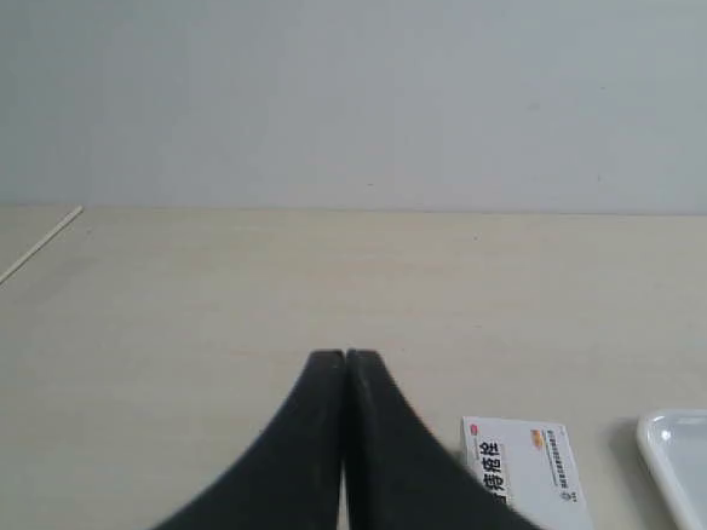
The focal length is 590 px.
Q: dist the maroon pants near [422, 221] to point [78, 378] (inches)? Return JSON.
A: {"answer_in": null}
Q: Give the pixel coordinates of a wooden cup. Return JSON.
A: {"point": null}
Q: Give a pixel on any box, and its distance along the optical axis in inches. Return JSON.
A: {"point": [538, 470], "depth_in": 13.9}
